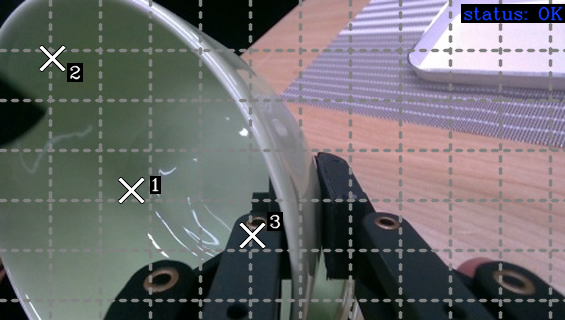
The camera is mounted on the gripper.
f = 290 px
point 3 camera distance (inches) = 2.6
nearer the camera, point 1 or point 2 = point 2
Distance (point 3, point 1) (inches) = 5.1
